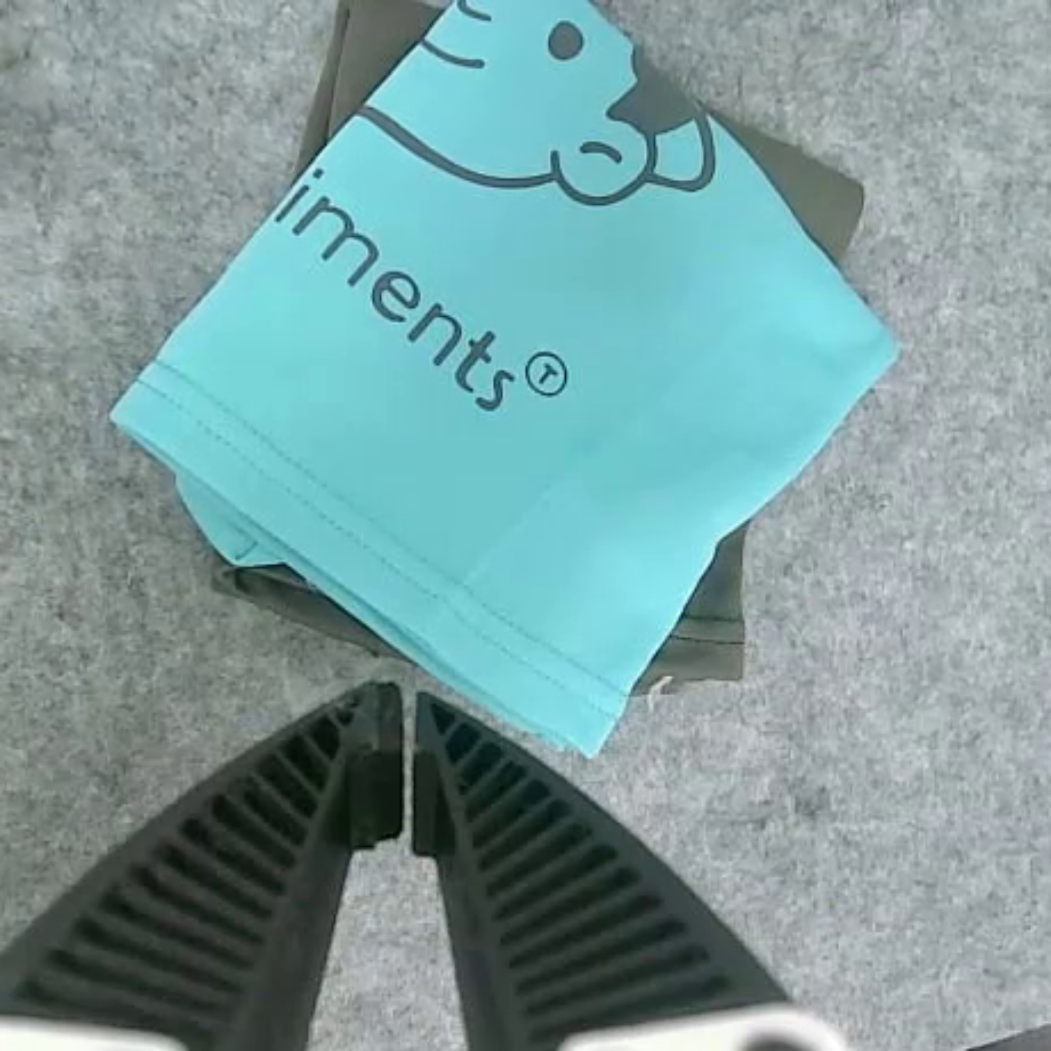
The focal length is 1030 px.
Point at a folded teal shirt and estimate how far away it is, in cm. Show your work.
Position in the image: (526, 389)
Edges: (293, 190), (729, 531)
Apparent span = √((729 - 293)² + (531 - 190)²) = 554 px
Physical span ≈ 13.8 cm
Distance = focal length × physical span / apparent span = 1030 × 13.8 / 554 = 25.7 cm
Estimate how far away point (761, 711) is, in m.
0.334
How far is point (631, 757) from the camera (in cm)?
32.2
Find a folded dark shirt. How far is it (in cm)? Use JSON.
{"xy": [727, 629], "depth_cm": 30.1}
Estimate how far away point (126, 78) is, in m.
0.271
